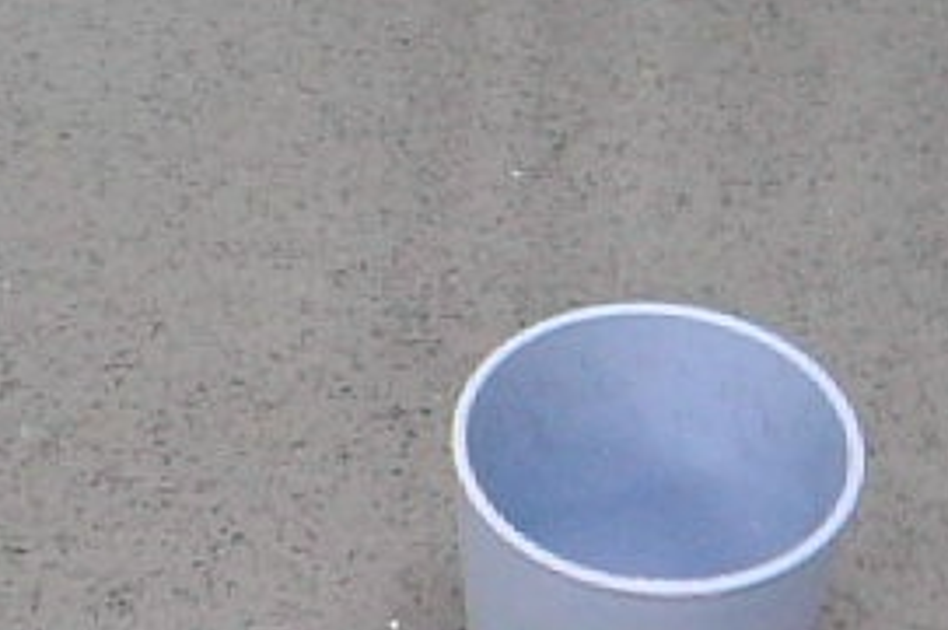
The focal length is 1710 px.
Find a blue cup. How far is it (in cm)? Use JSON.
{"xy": [659, 467], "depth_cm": 37.6}
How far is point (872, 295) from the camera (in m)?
0.521
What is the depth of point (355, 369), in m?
0.490
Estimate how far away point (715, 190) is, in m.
0.553
